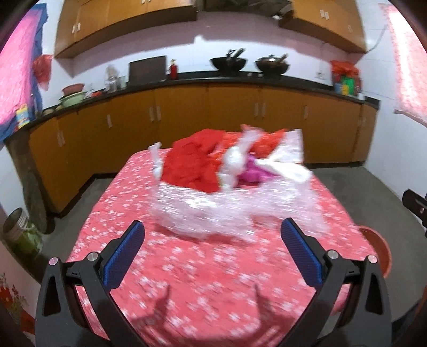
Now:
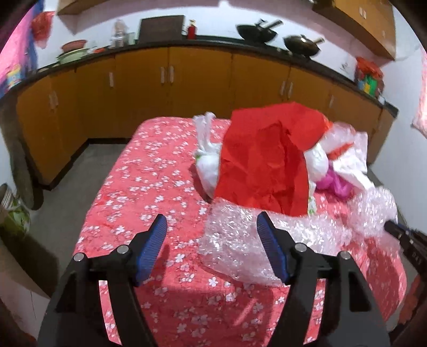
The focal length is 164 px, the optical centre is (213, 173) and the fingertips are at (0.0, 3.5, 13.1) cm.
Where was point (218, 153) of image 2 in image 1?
[162, 165]
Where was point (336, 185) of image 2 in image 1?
[261, 176]
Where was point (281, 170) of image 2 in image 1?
[195, 167]
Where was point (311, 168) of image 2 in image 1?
[226, 165]
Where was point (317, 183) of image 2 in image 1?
[239, 176]
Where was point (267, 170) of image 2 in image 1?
[185, 168]
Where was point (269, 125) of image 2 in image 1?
[188, 143]
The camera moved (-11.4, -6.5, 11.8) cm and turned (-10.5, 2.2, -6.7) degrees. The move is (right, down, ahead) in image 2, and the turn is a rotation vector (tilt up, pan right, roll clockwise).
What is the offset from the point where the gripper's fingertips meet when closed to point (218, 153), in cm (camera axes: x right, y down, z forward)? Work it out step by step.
Match in image 1: (162, 165)
Lens distortion: small
With the camera's turn undone = (162, 165) rotated by (10.5, -2.2, 6.7) degrees = (157, 127)
Disparity in x = 157 - 218 = -61 px
Pixels from centre = 157 - 213 = -56 px
Depth = (focal length × move right - pixels from centre × move ahead) / disparity = (164 × (-11.4) - (-56) × 11.8) / (-61) = (-1869.6 - (-660.8)) / (-61) = -1208.8 / (-61) = 19.8 cm
Right of the camera = (x - centre x) × depth / focal length = (218 - 213) × 19.8 / 164 = 0.6 cm
Down from the camera = (y - centre y) × depth / focal length = (153 - 173) × 19.8 / 164 = -2.4 cm
From the fingertips = (right, down, depth) - fingertips = (0.6, -2.4, 19.8) - (0.0, 3.5, 13.1) = (0.6, -5.9, 6.7) cm
Between the fingers? no
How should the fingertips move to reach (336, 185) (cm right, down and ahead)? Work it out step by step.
Match in image 1: (261, 176)
Lens distortion: too large to triangulate
Depth by eye ≈ 21.8 cm
Right of the camera ≈ 20.7 cm
Down from the camera ≈ 2.0 cm
From the fingertips = (right, down, depth) - fingertips = (20.7, 2.0, 21.8) - (0.0, 3.5, 13.1) = (20.7, -1.5, 8.7) cm
Between the fingers? no
